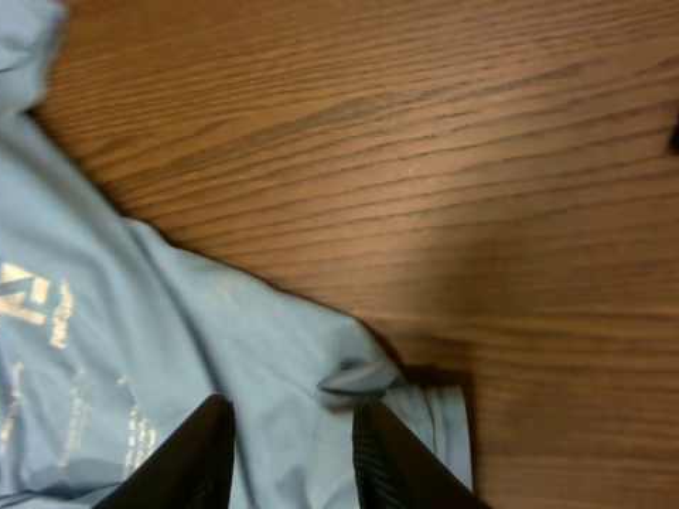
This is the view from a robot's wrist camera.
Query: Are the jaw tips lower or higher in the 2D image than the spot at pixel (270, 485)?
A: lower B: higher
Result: B
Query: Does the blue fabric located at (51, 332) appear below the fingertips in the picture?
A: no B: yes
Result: A
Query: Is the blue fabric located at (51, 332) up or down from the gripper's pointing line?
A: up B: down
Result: B
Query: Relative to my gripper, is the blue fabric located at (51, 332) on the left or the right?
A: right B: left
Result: B
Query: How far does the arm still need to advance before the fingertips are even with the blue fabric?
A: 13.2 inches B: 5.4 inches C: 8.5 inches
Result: C
